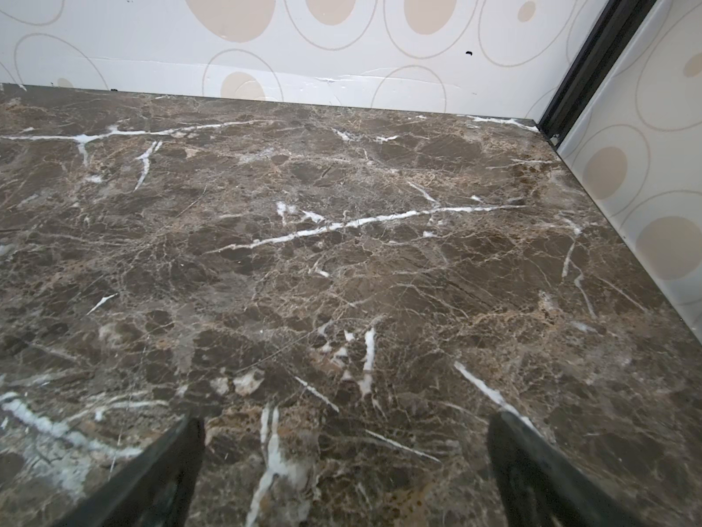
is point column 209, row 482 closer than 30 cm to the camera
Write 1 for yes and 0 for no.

1

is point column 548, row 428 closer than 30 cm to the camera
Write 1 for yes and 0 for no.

1

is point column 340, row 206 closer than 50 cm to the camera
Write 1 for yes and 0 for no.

1

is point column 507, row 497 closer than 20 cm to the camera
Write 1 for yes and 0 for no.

1

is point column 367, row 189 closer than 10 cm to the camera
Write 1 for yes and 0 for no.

0

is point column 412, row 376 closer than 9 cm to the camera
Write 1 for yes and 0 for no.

0

